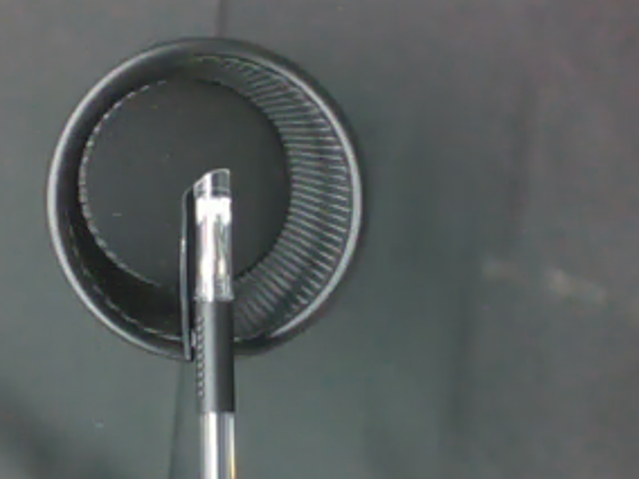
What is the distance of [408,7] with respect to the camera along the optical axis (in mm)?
383

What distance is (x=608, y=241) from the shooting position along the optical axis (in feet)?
1.330

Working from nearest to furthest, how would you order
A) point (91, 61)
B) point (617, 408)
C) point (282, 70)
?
1. point (282, 70)
2. point (91, 61)
3. point (617, 408)

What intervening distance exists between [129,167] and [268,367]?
92 millimetres

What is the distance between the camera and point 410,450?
1.308 ft

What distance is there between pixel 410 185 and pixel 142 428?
0.137 meters

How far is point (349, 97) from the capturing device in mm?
382

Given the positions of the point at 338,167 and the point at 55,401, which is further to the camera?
the point at 55,401

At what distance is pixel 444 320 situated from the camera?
396 millimetres

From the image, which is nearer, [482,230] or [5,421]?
[5,421]

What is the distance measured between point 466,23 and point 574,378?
144 mm

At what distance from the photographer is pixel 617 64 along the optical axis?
0.400 meters

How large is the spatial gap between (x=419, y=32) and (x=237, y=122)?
7.6cm

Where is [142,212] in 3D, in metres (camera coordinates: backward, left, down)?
(-0.368, 0.064, -0.010)

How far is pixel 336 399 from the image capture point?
0.391m

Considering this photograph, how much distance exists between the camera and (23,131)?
0.360 meters

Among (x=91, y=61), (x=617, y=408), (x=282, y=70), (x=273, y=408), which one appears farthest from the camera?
(x=617, y=408)

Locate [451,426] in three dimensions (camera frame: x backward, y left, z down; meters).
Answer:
(-0.401, -0.051, 0.073)

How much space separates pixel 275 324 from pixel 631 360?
181mm

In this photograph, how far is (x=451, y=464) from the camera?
40.2cm

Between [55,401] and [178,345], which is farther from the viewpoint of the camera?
[55,401]

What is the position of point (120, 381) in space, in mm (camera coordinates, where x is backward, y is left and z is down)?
(-374, 75, 53)

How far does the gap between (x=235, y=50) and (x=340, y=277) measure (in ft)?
0.229
